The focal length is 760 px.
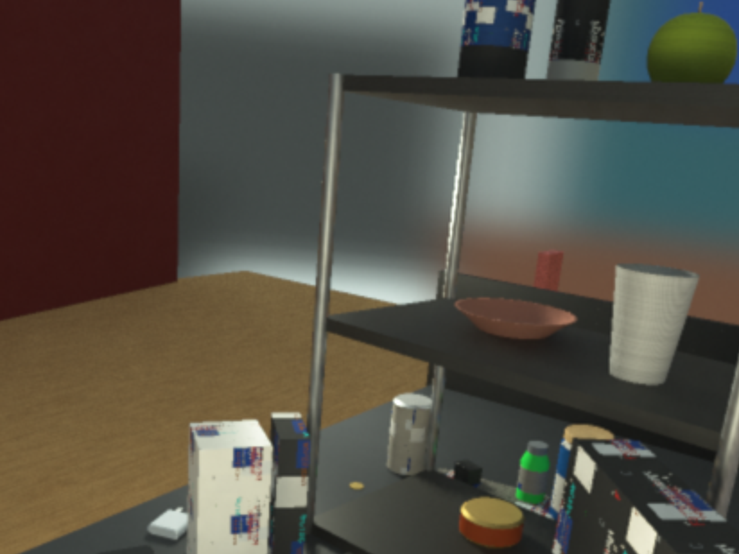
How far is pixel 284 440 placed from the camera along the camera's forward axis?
2.929ft

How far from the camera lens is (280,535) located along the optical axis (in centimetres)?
91.4

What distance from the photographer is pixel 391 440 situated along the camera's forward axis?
1204 mm

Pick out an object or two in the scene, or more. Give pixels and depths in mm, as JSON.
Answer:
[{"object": "plate", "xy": [515, 314], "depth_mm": 1016}, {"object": "box", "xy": [287, 486], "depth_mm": 904}, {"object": "can", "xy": [408, 434], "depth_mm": 1183}]

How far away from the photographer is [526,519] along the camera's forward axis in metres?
1.05

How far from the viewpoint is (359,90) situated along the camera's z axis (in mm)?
882

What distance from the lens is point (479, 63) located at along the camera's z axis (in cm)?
85.2
